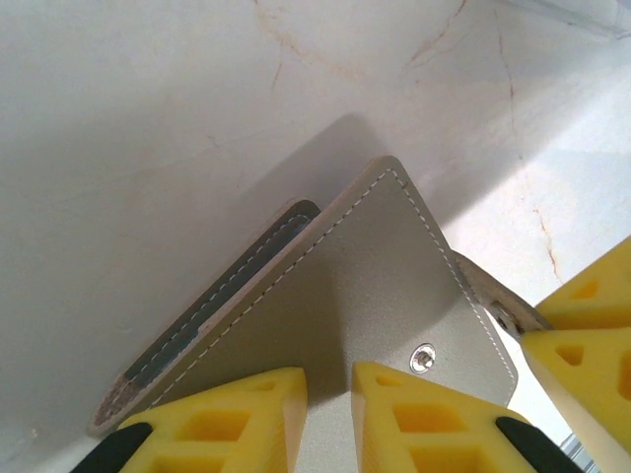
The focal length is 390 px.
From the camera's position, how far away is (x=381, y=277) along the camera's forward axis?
94 mm

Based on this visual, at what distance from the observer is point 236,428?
2.77 inches

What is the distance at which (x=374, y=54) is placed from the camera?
3.83 inches

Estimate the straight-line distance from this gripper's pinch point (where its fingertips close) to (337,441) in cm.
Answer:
2.1

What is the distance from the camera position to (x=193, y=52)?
0.08 m

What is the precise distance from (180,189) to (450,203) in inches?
3.24

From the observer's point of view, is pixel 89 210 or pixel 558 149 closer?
pixel 89 210

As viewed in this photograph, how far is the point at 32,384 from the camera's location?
7.7cm

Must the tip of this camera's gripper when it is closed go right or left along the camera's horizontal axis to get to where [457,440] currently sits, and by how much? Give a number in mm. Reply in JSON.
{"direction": "right", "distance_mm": 20}

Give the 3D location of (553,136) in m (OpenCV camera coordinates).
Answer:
(0.088, -0.037, 0.142)

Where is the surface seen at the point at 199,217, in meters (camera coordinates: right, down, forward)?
(-0.026, -0.004, 0.085)

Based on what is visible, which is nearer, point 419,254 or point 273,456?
point 273,456

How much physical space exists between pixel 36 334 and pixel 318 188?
68mm

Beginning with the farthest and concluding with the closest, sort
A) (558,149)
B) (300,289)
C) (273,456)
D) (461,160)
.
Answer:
(558,149), (461,160), (300,289), (273,456)

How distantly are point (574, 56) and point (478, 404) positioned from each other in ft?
0.44

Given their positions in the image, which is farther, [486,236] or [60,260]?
[486,236]

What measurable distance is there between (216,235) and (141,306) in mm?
22

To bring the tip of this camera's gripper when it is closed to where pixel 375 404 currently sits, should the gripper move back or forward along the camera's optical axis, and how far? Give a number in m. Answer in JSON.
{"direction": "back", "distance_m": 0.025}

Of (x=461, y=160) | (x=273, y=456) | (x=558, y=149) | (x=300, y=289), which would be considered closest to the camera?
(x=273, y=456)

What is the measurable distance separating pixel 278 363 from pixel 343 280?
23 millimetres

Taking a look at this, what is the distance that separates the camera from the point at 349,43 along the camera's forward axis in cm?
9.3

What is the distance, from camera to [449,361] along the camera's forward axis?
0.11 m

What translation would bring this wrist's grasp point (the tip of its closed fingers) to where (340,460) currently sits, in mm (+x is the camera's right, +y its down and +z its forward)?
(5, 25, 10)

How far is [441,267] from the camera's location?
10.4 centimetres

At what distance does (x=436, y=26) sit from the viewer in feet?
0.34

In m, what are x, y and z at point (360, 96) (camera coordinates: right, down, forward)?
(0.011, -0.035, 0.098)
